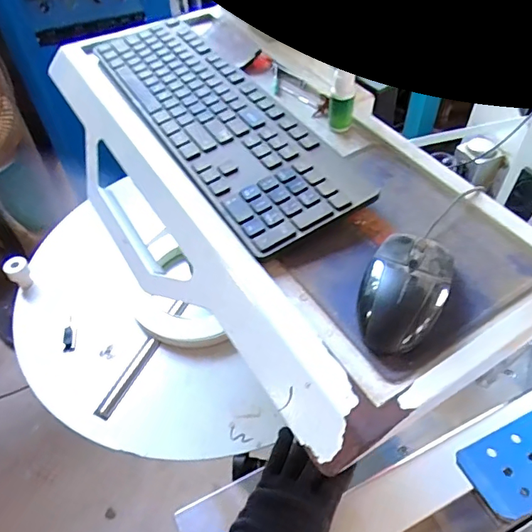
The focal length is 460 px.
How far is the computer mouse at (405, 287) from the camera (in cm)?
34.3
